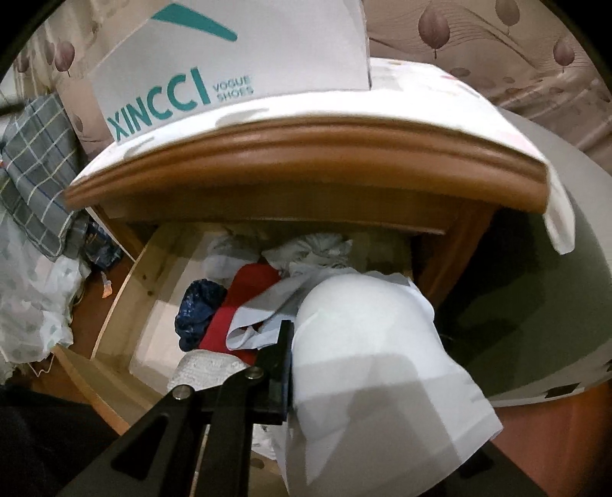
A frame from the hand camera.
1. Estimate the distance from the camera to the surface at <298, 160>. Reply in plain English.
From the lens, the surface at <298, 160> is about 9.6 cm away.
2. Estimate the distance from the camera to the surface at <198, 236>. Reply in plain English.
From the lens, the surface at <198, 236> is about 39.0 cm away.
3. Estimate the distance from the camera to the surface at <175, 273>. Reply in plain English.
From the lens, the surface at <175, 273> is about 34.7 cm away.
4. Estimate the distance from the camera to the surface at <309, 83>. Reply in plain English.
From the lens, the surface at <309, 83> is about 12.5 cm away.
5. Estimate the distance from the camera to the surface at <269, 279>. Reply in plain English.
From the lens, the surface at <269, 279> is about 26.4 cm away.
